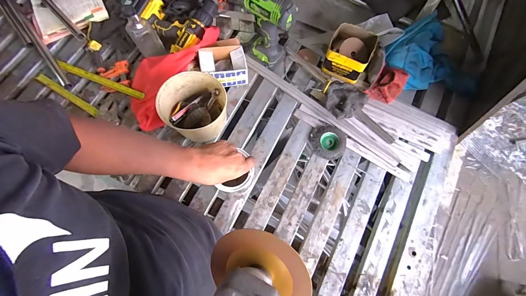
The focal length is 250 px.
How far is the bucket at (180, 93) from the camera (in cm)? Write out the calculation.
Edges: (155, 104), (227, 104)
True size: about 19.3 cm
Size in pixels = 227 - 155 = 72 px
Distance from the camera = focal length * true size / size in pixels = 250 * 19.3 / 72 = 67.0 cm
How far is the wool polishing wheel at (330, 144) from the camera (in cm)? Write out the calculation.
Edges: (308, 142), (346, 142)
True size: about 10.4 cm
Size in pixels = 346 - 308 = 38 px
Distance from the camera = focal length * true size / size in pixels = 250 * 10.4 / 38 = 68.4 cm
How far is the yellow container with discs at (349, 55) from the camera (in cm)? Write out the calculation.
Edges: (361, 27), (338, 79)
True size: about 16.6 cm
Size in pixels = sqrt((361 - 338)^2 + (79 - 27)^2) = 57 px
Distance from the camera = focal length * true size / size in pixels = 250 * 16.6 / 57 = 72.8 cm
